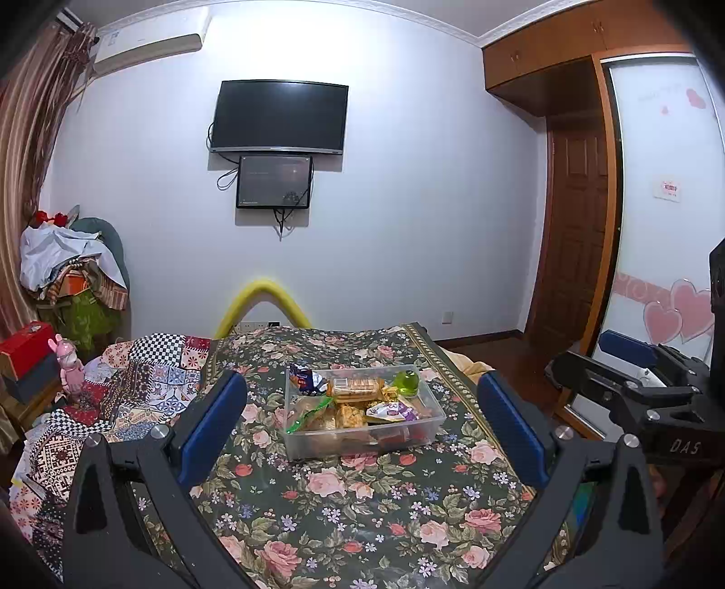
In this photo, of the spot at pixel (166, 115) and the spot at pixel (306, 501), the one closer to the camera is the spot at pixel (306, 501).
Seen from the camera, the spot at pixel (221, 137) lies at a depth of 116.0 cm.
Relative to the spot at pixel (228, 203), the spot at pixel (473, 311) is further back by 72.8 cm.
The camera sees the spot at pixel (415, 496) at a depth of 31.1 cm.
Along the camera's viewing axis, the spot at pixel (336, 125) is 132.6 cm out.
The distance separating the spot at pixel (415, 496) and the spot at pixel (336, 125) is roughly 159.2 cm.
